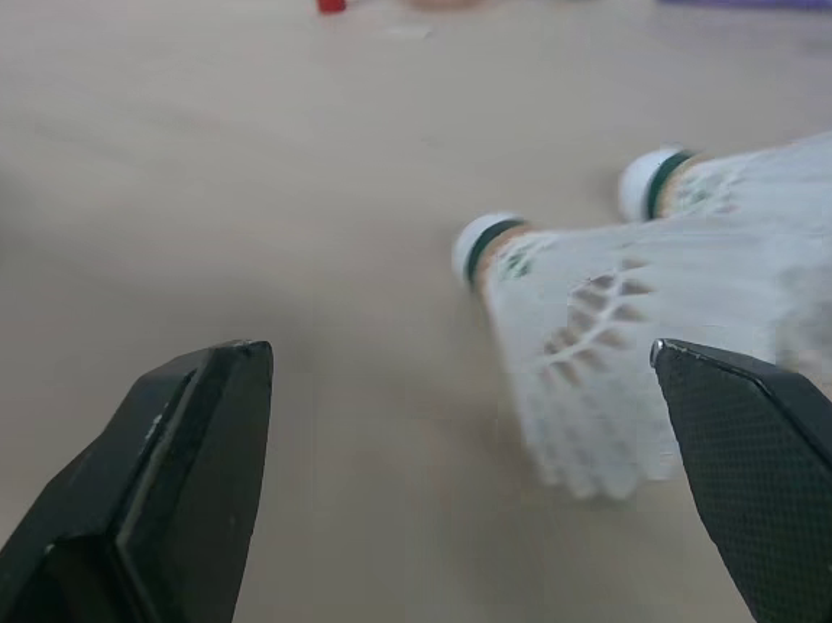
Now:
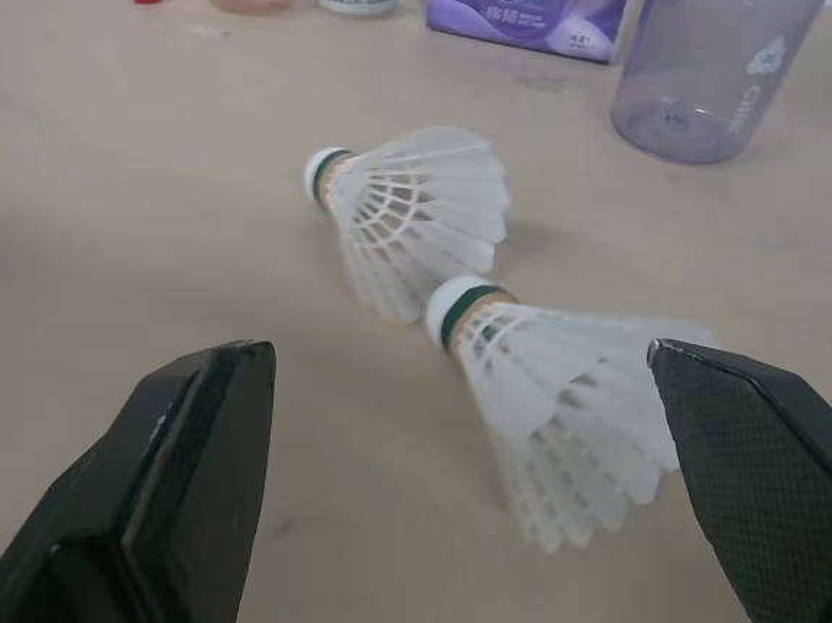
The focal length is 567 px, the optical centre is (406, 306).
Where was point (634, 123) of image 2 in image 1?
out of view
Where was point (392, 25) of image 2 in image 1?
[610, 3]
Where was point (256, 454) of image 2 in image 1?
on the gripper
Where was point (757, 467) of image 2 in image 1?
on the gripper
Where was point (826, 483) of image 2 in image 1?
on the gripper
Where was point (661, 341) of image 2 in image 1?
on the gripper
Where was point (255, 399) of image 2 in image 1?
on the gripper
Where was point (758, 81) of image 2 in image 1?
out of view
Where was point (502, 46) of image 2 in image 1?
[755, 12]
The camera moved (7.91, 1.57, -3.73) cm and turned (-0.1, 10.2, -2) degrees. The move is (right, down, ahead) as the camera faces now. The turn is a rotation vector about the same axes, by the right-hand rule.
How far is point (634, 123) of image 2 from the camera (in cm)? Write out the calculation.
Same point in image 1: out of view, so can't triangulate
Estimated depth ≈ 28.2 cm
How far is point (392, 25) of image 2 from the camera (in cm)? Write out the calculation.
Same point in image 1: (610, 3)
Lens distortion: small
With the camera's turn undone = (610, 3) rotated by (0.1, -10.2, 2) degrees = (512, 21)
Shift in x = 512 − 392 = 120 px
Pixels from centre = 512 − 406 = 106 px
Depth = (focal length × move right − pixels from centre × move ahead) ÷ shift = (567 × 7.91 − 106 × (-3.73)) ÷ 120 = (4484.97 − (-395.38)) ÷ 120 = 4880.35 ÷ 120 = 40.7 cm
